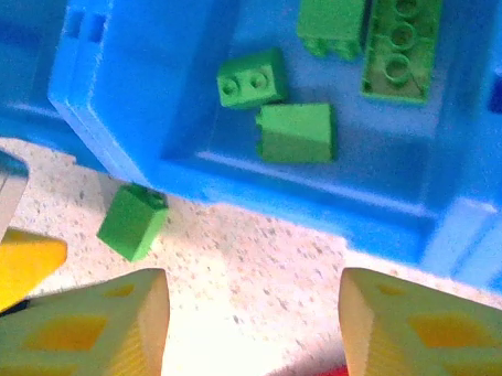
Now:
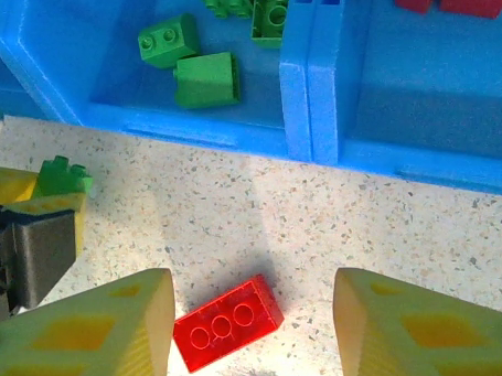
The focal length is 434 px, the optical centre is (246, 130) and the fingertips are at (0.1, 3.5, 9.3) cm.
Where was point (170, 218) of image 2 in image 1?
[241, 284]
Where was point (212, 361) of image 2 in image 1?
out of view
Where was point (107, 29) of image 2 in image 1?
[183, 71]
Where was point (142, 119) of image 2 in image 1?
[224, 188]
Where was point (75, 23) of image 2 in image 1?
[150, 72]
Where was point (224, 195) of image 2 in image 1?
[307, 267]
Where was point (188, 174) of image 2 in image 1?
[264, 237]
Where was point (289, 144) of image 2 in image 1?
[426, 259]
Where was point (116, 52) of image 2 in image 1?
[191, 96]
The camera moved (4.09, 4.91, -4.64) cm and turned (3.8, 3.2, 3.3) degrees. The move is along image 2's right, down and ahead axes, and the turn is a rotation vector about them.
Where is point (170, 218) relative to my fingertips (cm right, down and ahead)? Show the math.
Match in image 1: (241, 284)
Lens distortion: small
Without the rotation = (241, 284) rotated by (-3.8, -3.2, -3.3) degrees = (226, 318)
Shift in y = 318 - 218 = 100 px
Pixels from centre = 318 - 130 = 188 px
Depth = (focal length * move down - pixels from centre * move ahead) / shift = (434 * 4.91 - 188 * (-4.64)) / 100 = (2130.94 - (-872.32)) / 100 = 3003.26 / 100 = 30.0 cm
Right of the camera = (x - centre x) * depth / focal length = (170 - 246) * 30.0 / 434 = -5.3 cm
Down from the camera = (y - centre y) * depth / focal length = (218 - 130) * 30.0 / 434 = 6.1 cm
Offset = (right, down, depth) - fingertips = (-5.3, 6.1, 30.0) - (0.1, 3.5, 9.3) = (-5.4, 2.6, 20.7) cm
Between the fingers? no
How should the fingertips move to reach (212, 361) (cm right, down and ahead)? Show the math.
Match in image 1: out of view, so can't triangulate
Depth: about 25.5 cm
Right of the camera = (x - centre x) * depth / focal length = (212 - 246) * 25.5 / 434 = -2.0 cm
Down from the camera = (y - centre y) * depth / focal length = (361 - 130) * 25.5 / 434 = 13.6 cm
Offset = (right, down, depth) - fingertips = (-2.0, 13.6, 25.5) - (0.1, 3.5, 9.3) = (-2.1, 10.1, 16.2) cm
Between the fingers? no
